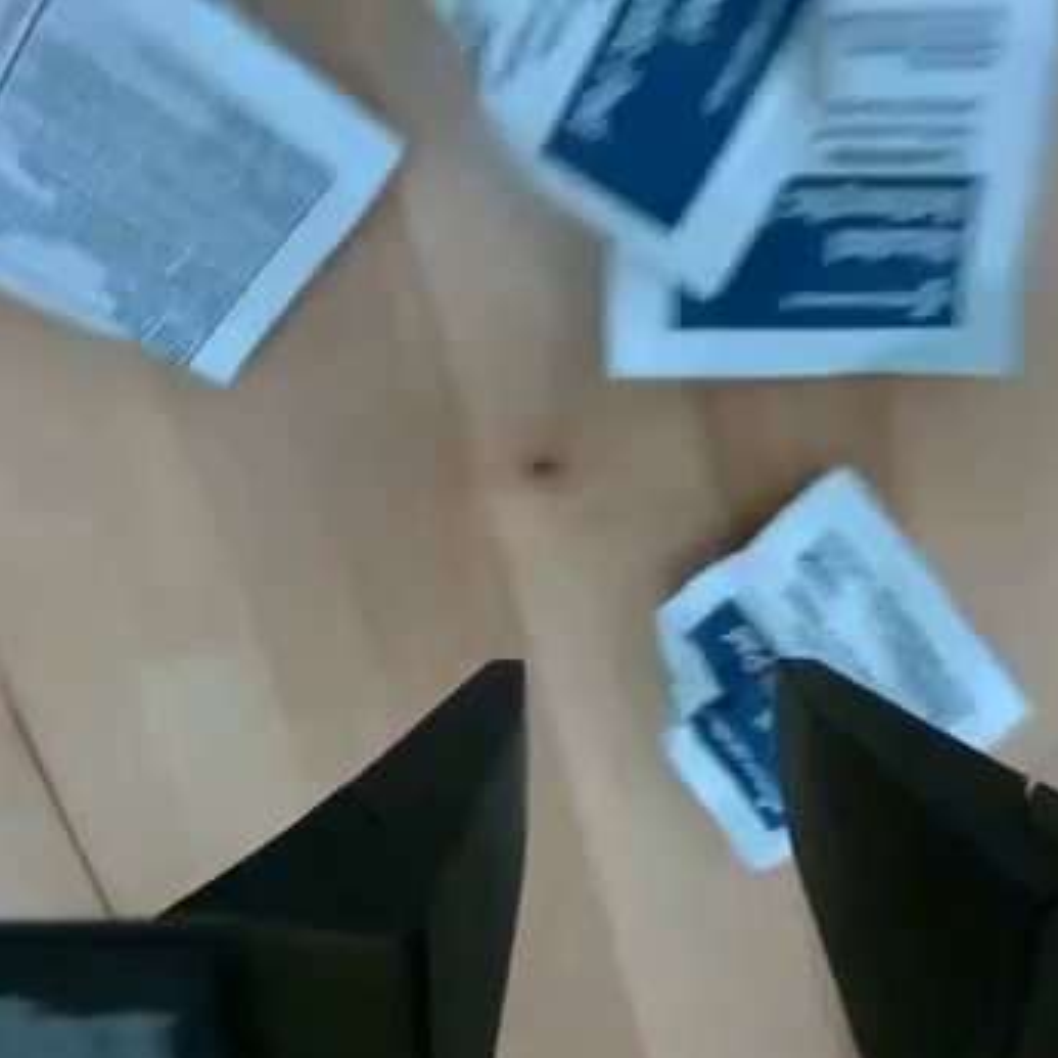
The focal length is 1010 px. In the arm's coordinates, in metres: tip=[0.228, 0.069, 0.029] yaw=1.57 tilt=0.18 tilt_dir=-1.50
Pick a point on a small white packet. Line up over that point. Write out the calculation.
Small white packet: pixel (832, 596)
Going straight down, the gripper lands at: (701, 576)
Offset right in the image: about 0.019 m
Offset up in the image: about -0.002 m
Image right, in the arm's axes = (cos(yaw), sin(yaw)) = (cos(1.57), sin(1.57)) = (0.001, 1.000)
Image up, in the arm's axes = (-sin(yaw), cos(yaw)) = (-1.000, 0.001)
Move = offset right * image right + offset up * image up = 0.019 * (0.001, 1.000) + (-0.002) * (-1.000, 0.001) = (0.002, 0.019) m
Target = tip + move = (0.228, 0.069) + (0.002, 0.019) = (0.230, 0.088) m
Distance to move = sqrt(0.002^2 + 0.019^2) = 0.019 m
Lined up to begin with (within 0.02 m)? 0.019 < 0.02, so yes
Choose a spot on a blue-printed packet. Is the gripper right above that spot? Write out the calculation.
Blue-printed packet: pixel (648, 102)
Going straight down, the gripper lands at: (701, 576)
Offset right in the image: about -0.009 m
Offset up in the image: about 0.064 m
Image right, in the arm's axes = (cos(yaw), sin(yaw)) = (cos(1.57), sin(1.57)) = (0.001, 1.000)
Image up, in the arm's axes = (-sin(yaw), cos(yaw)) = (-1.000, 0.001)
Move = offset right * image right + offset up * image up = -0.009 * (0.001, 1.000) + 0.064 * (-1.000, 0.001) = (-0.064, -0.009) m
Target = tip + move = (0.228, 0.069) + (-0.064, -0.009) = (0.164, 0.060) m
Distance to move = sqrt((-0.064)^2 + (-0.009)^2) = 0.065 m
Lined up (within 0.02 m)? 0.065 >= 0.02, so no
